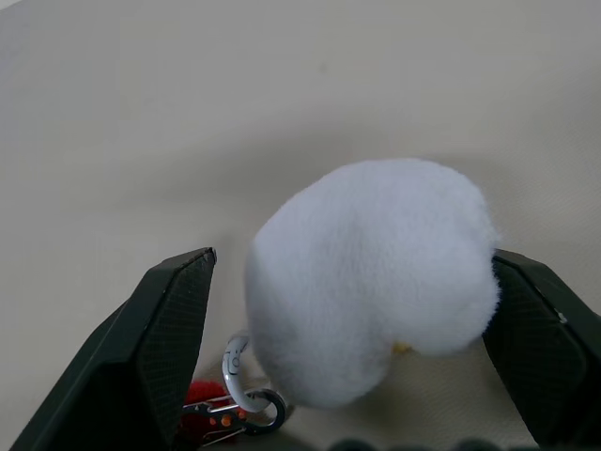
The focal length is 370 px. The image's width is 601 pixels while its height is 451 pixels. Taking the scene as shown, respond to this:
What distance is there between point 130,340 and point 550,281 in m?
0.077

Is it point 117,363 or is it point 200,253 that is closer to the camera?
point 117,363

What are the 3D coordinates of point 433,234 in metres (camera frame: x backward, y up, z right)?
(-0.076, -0.002, 0.028)

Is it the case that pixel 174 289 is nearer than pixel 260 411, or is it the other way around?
pixel 174 289

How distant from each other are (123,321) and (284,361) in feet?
0.112

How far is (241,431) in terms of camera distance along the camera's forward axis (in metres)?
0.098

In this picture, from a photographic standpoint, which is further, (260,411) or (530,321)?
(260,411)

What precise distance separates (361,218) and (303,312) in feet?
0.075

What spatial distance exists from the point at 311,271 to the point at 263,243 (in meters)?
0.016

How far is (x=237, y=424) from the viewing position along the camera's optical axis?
9.8cm

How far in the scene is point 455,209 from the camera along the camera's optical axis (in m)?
0.082

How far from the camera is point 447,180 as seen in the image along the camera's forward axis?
0.087 metres

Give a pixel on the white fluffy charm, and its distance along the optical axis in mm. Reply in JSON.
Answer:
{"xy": [371, 283], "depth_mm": 72}

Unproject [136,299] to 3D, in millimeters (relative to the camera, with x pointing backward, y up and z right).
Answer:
(-69, -14, -30)

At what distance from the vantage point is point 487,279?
0.076 meters

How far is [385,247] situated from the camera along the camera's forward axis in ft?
0.238

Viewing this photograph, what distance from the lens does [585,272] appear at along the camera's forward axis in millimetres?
102

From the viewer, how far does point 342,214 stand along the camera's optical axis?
0.081 metres
